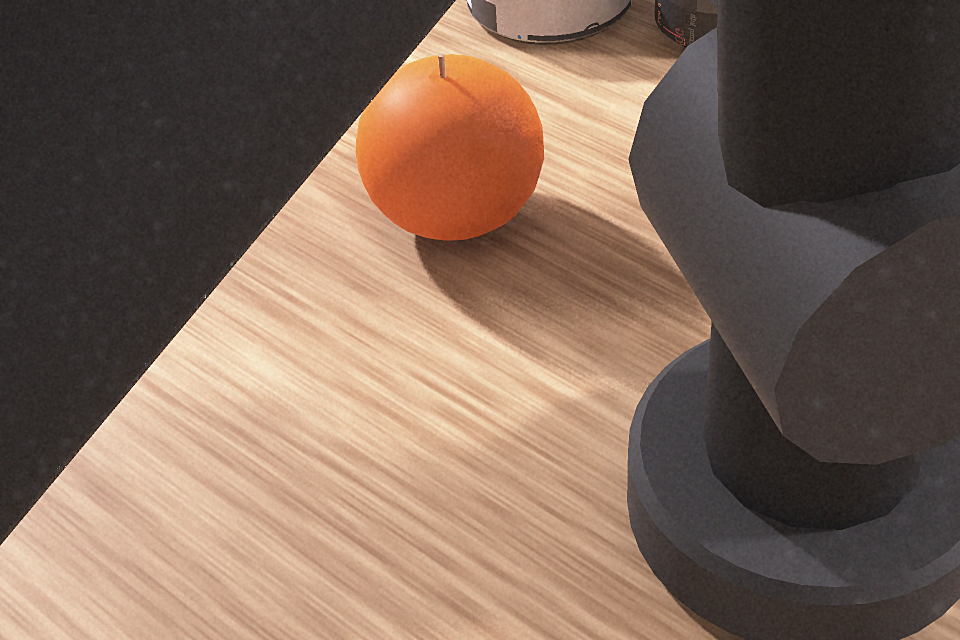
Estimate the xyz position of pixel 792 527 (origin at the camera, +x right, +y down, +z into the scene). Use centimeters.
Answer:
(9.9, 6.5, 45.7)

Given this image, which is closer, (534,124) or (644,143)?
(644,143)

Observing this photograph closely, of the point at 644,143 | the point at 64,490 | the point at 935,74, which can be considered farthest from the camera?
the point at 64,490

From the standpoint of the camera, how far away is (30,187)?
196 mm

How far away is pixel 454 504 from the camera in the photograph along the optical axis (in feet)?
1.691

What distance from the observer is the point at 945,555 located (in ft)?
1.464

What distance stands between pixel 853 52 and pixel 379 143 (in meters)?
0.276

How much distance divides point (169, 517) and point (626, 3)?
35.3cm

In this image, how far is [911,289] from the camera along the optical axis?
0.359 meters

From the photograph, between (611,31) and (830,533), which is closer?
(830,533)

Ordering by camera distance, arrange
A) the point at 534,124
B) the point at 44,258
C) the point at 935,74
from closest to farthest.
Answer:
1. the point at 44,258
2. the point at 935,74
3. the point at 534,124

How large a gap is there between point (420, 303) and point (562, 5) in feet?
0.616

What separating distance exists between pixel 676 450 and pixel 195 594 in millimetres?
171

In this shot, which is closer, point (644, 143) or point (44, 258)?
point (44, 258)

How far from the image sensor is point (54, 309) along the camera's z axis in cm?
20.3

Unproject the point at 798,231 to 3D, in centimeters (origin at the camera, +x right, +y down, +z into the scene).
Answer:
(8.0, -2.2, 36.4)

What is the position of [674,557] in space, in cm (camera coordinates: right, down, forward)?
(6.2, 7.6, 46.4)

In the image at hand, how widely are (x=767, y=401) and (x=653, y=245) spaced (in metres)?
0.226

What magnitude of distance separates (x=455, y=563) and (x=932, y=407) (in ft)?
0.579

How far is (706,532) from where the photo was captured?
1.501 feet

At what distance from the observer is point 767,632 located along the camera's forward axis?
457 millimetres

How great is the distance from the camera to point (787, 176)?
1.191ft

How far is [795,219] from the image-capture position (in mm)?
366
